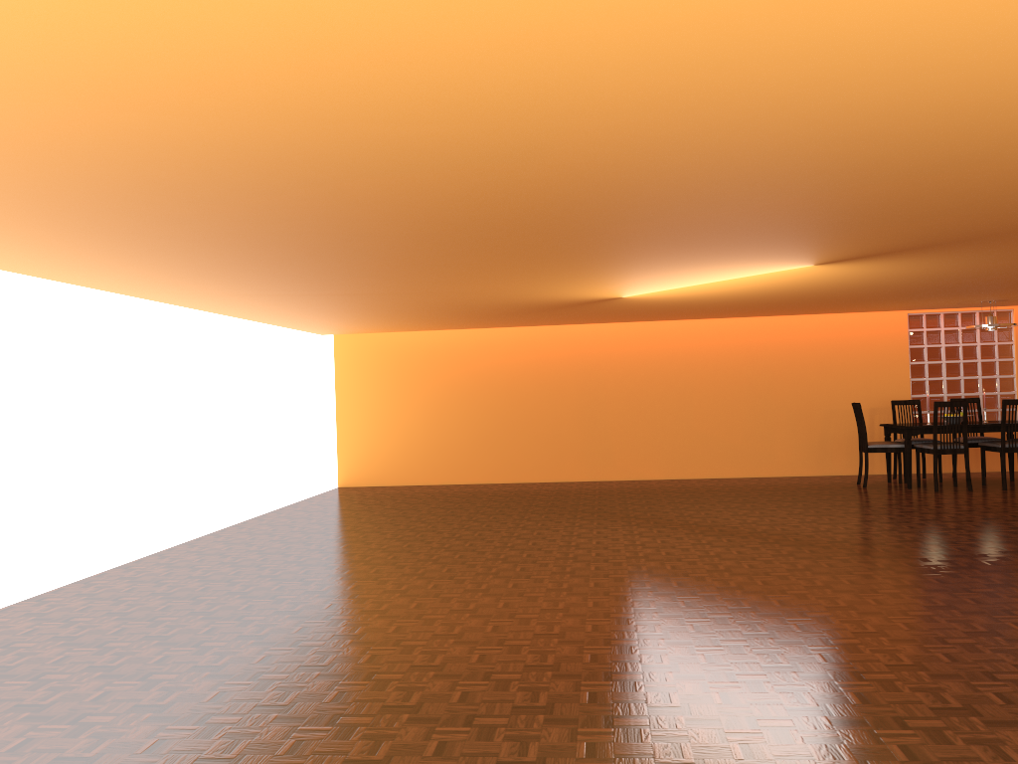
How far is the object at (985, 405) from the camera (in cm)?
832.1
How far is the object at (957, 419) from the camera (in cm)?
834.7
